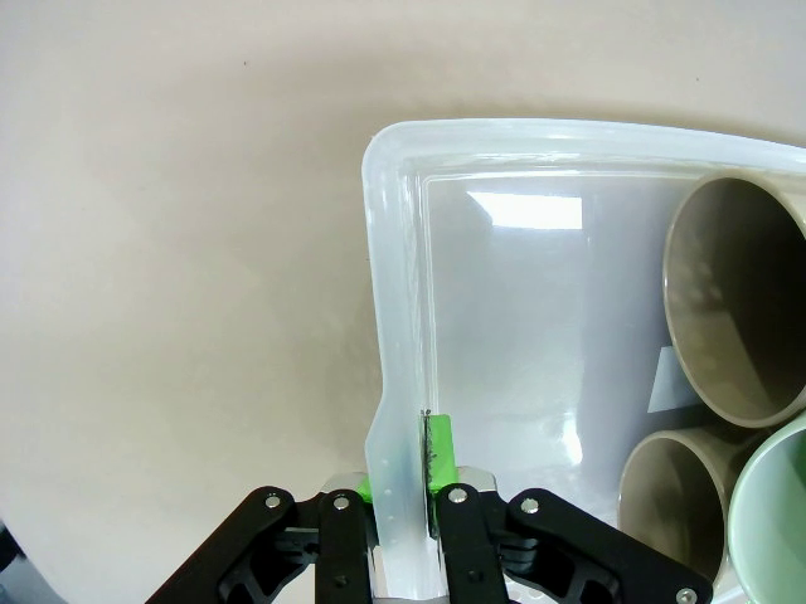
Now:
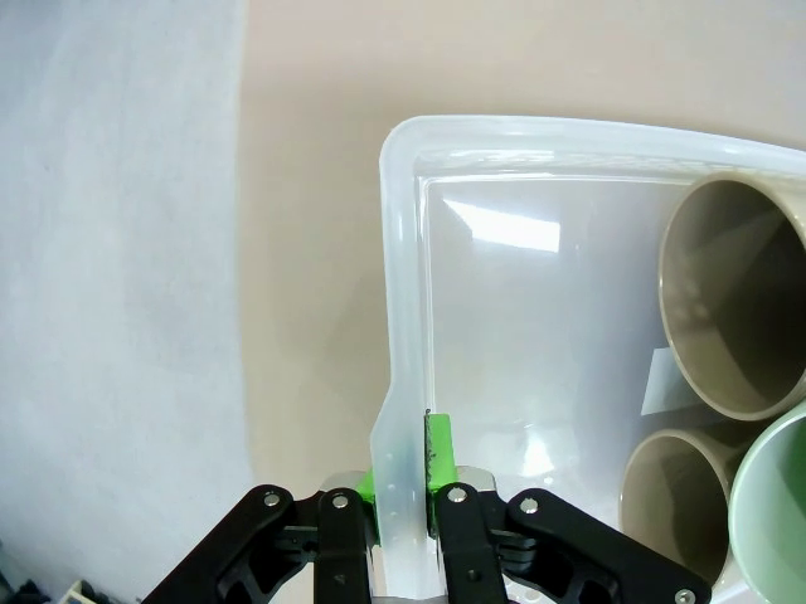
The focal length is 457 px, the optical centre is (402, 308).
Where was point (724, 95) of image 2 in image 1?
[51, 112]
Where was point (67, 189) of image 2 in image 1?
out of view
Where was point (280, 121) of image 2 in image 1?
out of view
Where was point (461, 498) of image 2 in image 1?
on the gripper
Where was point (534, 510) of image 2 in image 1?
on the gripper
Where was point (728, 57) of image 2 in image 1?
[52, 68]
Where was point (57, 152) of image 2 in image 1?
out of view
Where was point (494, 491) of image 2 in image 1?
on the gripper
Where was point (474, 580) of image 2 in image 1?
on the gripper
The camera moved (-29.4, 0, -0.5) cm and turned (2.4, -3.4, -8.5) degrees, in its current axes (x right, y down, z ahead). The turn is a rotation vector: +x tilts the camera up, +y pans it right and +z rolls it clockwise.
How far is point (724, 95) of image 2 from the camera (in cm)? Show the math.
In image 1: (51, 112)
Lens distortion: too large to triangulate
Depth by eye ≈ 16.7 cm
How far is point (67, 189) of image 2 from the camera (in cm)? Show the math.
In image 1: out of view, so can't triangulate
Depth by eye ≈ 112.8 cm
